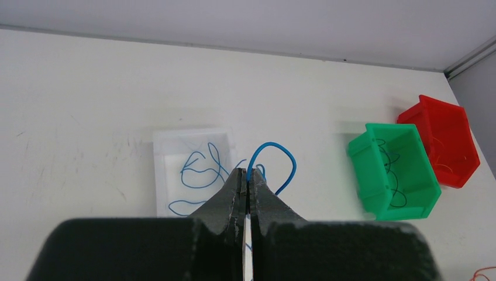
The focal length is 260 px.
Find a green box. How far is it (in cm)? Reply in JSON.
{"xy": [386, 147], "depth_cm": 54.9}
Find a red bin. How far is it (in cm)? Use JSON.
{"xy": [438, 117], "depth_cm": 57.4}
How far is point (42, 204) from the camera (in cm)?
36.4
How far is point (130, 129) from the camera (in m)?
0.438
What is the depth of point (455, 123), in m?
0.564
